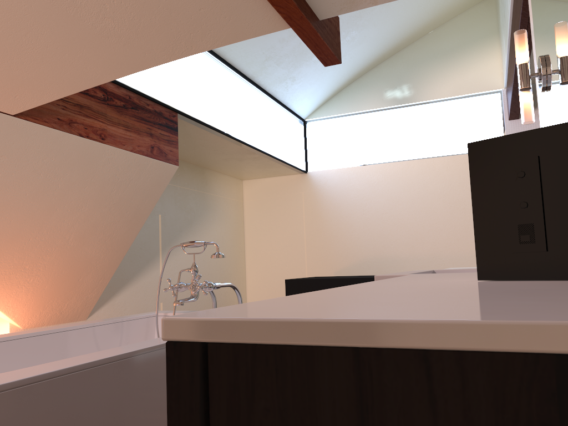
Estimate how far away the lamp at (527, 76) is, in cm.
171.1
